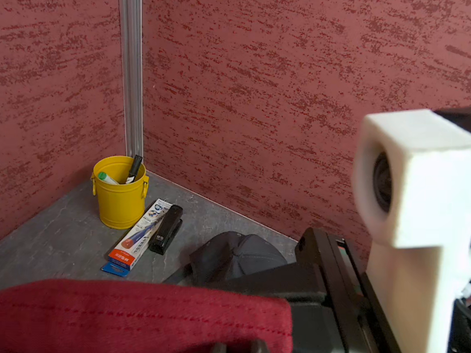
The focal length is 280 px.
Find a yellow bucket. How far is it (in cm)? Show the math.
Pixel: (122, 200)
Edges: (92, 192), (146, 192)
Apparent span = 146 - 92 = 54 px
Real span ≈ 10.3 cm
Distance = focal length × real span / apparent span = 280 × 10.3 / 54 = 53.4 cm
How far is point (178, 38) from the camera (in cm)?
59.7
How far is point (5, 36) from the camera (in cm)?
40.0
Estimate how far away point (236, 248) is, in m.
0.475
